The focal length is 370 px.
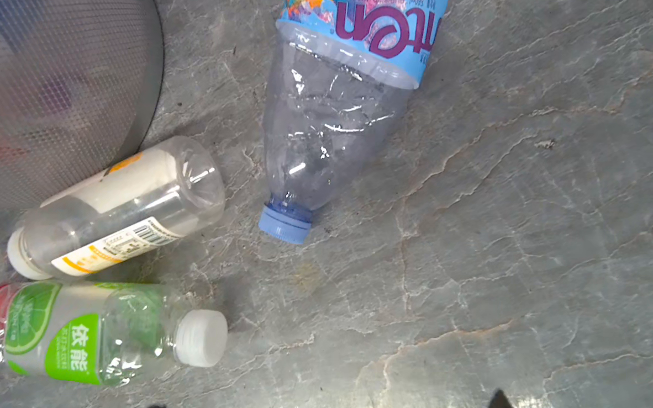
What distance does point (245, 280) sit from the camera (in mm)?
263

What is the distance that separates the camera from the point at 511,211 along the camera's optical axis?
0.224 metres

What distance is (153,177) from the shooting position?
22.3 centimetres

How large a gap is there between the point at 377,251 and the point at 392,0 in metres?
0.137

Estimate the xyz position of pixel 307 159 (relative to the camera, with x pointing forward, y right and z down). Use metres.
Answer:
(0.210, -0.010, -0.023)

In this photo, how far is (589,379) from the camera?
20.6 cm

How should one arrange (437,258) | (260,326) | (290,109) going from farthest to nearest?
(260,326) > (437,258) > (290,109)

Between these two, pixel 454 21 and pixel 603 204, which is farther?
pixel 454 21

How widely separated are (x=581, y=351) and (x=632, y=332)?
0.028m

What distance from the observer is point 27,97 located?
20.9cm

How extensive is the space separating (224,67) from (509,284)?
242mm

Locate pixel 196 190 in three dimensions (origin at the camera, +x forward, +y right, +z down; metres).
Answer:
(0.233, -0.081, -0.008)

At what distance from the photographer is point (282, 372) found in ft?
0.820

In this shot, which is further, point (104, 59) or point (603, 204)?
point (104, 59)

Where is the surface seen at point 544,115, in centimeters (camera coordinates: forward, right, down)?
(22.4, 13.1, -5.0)

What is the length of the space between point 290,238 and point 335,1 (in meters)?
0.128

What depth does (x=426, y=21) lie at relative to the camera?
208 mm

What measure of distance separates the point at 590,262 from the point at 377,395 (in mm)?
146

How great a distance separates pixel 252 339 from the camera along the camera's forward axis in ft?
0.845

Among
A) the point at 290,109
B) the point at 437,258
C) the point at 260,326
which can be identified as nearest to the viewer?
the point at 290,109

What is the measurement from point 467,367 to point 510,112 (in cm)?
14.7

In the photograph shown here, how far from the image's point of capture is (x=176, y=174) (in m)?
0.220
